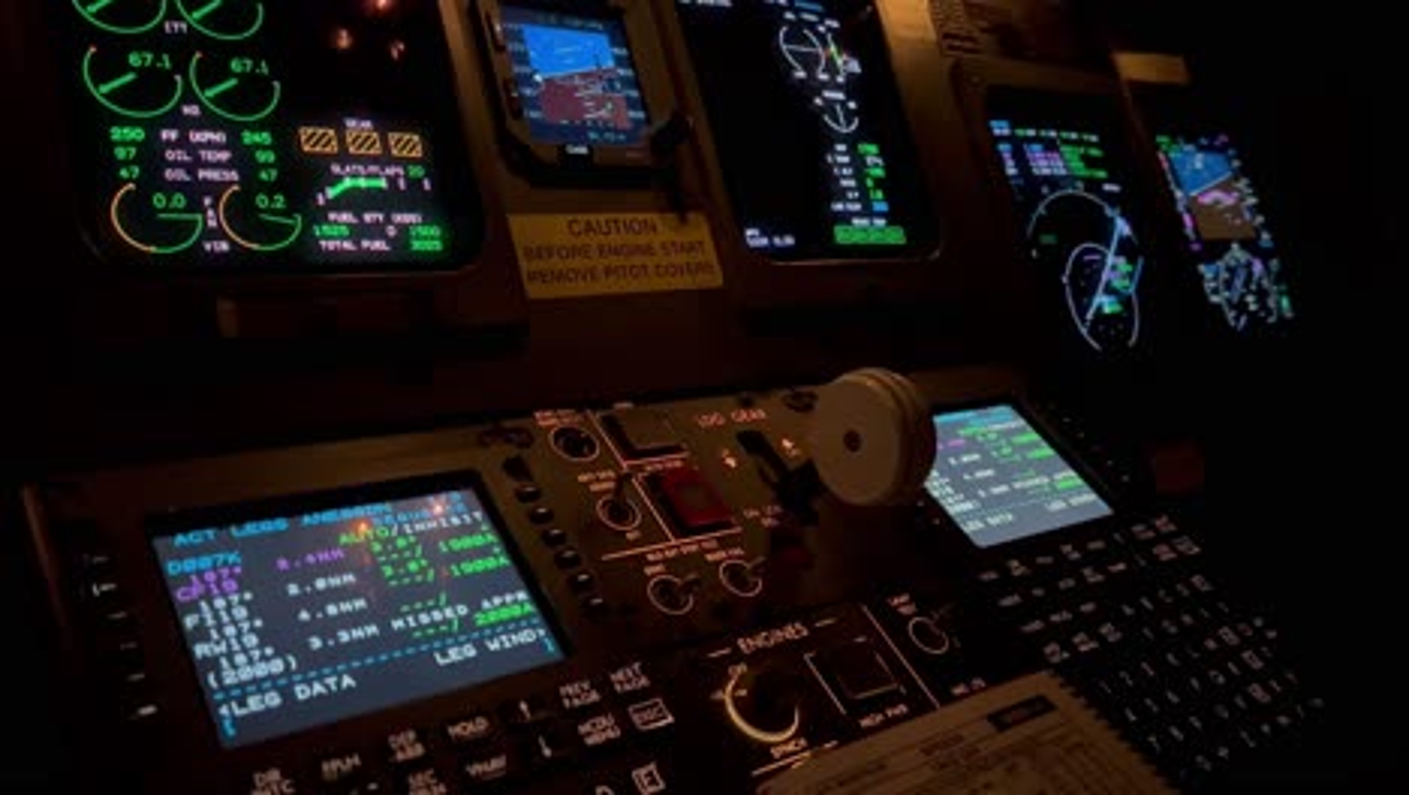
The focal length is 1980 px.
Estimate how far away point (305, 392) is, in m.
0.66
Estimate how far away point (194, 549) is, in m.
0.59
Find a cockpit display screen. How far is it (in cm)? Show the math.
Location: (347, 606)
Edges: (179, 621), (534, 591)
Apparent size = √((534 − 179)² + (621 − 591)²) = 356 px
Physical size ≈ 10.8 cm
Distance from the camera = focal length × physical size ÷ apparent size = 1980 × 10.8 ÷ 356 = 60.1 cm
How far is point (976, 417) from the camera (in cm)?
79.7
